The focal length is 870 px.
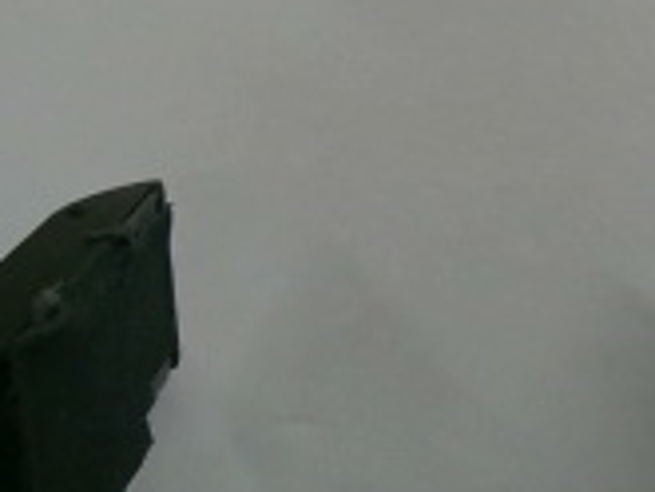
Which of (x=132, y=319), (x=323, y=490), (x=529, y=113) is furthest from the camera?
(x=529, y=113)

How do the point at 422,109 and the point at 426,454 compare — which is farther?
the point at 422,109

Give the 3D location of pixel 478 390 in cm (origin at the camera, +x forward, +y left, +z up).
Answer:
(11.7, -2.1, -2.0)

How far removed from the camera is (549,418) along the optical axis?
4.53 inches

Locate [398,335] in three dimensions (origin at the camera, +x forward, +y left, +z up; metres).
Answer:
(0.122, -0.010, -0.012)

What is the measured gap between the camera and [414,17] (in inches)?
5.72

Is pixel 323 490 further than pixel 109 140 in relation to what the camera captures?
No

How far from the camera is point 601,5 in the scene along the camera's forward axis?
0.474 ft

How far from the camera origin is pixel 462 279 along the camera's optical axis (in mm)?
124

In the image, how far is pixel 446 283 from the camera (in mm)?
124

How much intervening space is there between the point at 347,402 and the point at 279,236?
0.03 metres

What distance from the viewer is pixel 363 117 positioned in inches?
5.40

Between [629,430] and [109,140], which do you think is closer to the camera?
[629,430]

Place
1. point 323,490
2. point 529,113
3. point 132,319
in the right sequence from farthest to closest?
1. point 529,113
2. point 323,490
3. point 132,319

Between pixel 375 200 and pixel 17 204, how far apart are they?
0.174 ft

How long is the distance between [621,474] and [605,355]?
0.053 feet

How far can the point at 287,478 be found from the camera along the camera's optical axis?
0.375 feet

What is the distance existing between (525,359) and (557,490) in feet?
0.06

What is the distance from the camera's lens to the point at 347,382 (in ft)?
0.39

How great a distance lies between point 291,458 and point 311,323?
0.061 ft

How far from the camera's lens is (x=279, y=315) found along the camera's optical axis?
4.87 inches

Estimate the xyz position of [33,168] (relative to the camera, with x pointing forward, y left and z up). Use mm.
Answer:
(137, 44, 12)
